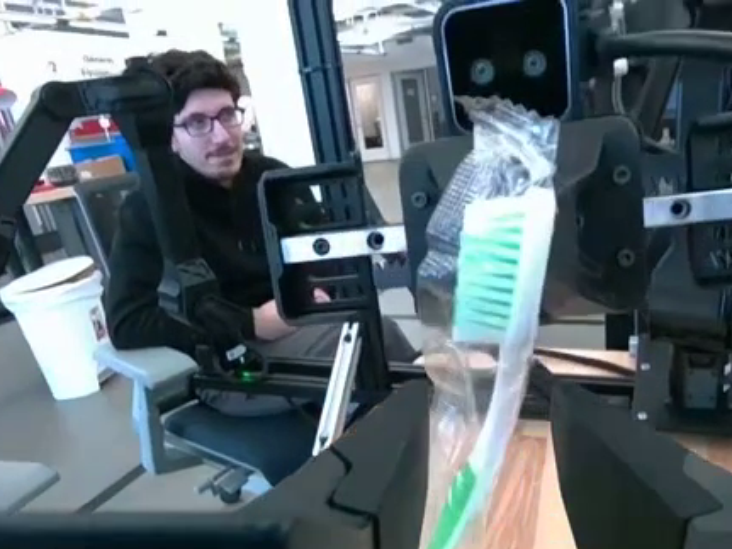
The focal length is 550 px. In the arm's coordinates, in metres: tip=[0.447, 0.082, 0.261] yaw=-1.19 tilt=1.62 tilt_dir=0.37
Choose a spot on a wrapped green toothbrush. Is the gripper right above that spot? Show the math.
Wrapped green toothbrush: at (493, 306)
Spot straight below the gripper: (491, 400)
Offset right in the picture ≈ 0.002 m
Offset up in the picture ≈ 0.002 m
Picture right, in the arm's axes = (cos(yaw), sin(yaw)) = (cos(-1.19), sin(-1.19)) = (0.372, -0.928)
Picture up, in the arm's axes = (-sin(yaw), cos(yaw)) = (0.928, 0.372)
Move = offset right * picture right + offset up * picture up = 0.002 * (0.372, -0.928) + 0.002 * (0.928, 0.372) = (0.003, -0.001) m
New position = tip + move = (0.447, 0.082) + (0.003, -0.001) = (0.450, 0.081) m
Length of the move = sqrt(0.003^2 + (-0.001)^2) = 0.003 m
Lined up (within 0.02 m)? 0.003 < 0.02, so yes
